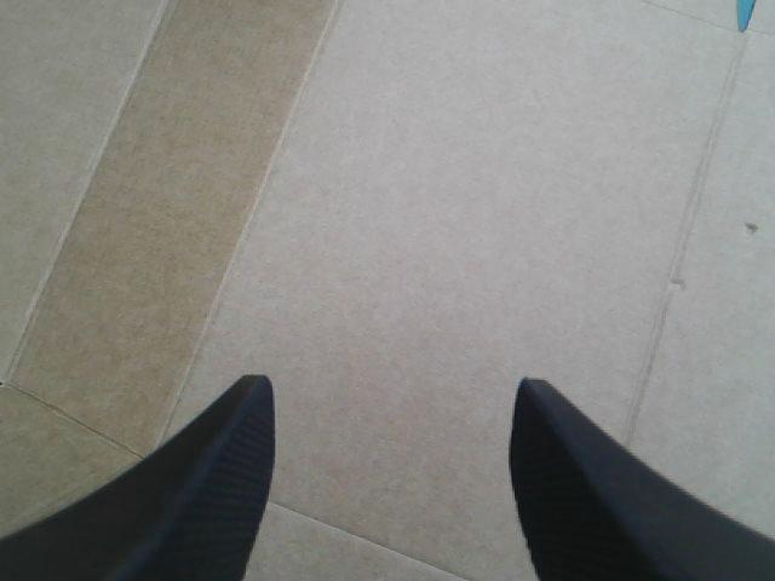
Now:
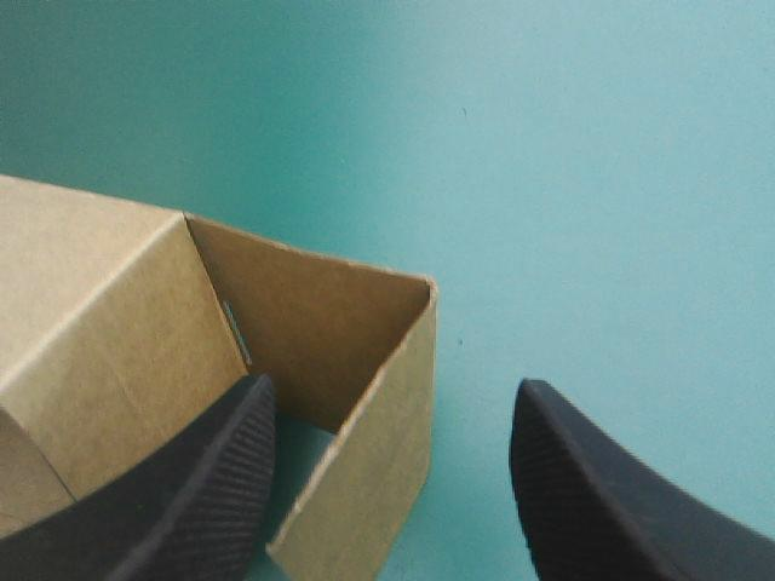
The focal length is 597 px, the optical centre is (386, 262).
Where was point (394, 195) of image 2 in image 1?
out of view
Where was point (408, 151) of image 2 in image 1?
out of view
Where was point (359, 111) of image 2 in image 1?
out of view
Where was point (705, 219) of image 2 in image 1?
out of view
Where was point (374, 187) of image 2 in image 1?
out of view
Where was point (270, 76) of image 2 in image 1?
out of view
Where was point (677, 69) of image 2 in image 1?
out of view
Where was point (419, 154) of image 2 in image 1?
out of view
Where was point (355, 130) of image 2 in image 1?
out of view
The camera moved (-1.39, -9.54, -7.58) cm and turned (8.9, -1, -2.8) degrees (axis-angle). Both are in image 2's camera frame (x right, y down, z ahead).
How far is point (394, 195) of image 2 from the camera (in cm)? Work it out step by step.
In image 1: out of view, so can't triangulate
Depth by eye ≈ 42.1 cm
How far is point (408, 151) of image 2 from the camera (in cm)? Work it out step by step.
In image 1: out of view, so can't triangulate
Depth by eye ≈ 43.1 cm
